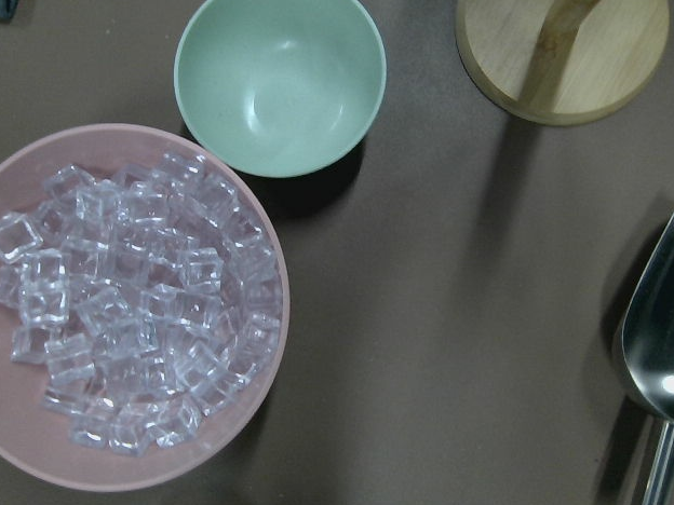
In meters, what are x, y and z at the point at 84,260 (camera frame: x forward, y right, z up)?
(0.314, -0.158, -0.005)

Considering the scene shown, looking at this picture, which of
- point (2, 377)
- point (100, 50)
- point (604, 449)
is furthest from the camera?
point (100, 50)

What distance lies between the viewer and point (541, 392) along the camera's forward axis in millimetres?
350

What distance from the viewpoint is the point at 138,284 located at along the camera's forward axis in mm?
324

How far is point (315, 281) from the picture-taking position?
14.29 inches

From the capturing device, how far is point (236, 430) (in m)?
0.264

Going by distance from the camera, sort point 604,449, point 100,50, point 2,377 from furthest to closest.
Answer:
point 100,50
point 604,449
point 2,377

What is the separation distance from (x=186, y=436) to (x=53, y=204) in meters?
0.162

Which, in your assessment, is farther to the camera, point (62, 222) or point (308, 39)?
point (308, 39)

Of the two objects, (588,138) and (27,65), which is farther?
(27,65)

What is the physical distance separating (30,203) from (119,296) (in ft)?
0.249

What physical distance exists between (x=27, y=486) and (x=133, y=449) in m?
0.137

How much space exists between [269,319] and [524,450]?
0.678 feet

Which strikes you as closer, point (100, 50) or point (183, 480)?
point (183, 480)

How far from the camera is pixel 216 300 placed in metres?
0.319

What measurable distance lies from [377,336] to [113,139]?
0.213 m

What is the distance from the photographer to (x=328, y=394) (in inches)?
14.05

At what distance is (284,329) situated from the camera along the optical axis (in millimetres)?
268

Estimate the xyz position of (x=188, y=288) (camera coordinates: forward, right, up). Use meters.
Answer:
(0.322, -0.095, -0.023)

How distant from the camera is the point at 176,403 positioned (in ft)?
1.003

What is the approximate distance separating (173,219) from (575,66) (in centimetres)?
29.5

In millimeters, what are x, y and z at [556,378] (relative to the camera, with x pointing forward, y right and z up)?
(350, 154, -88)

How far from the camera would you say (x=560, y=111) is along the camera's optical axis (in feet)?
1.154
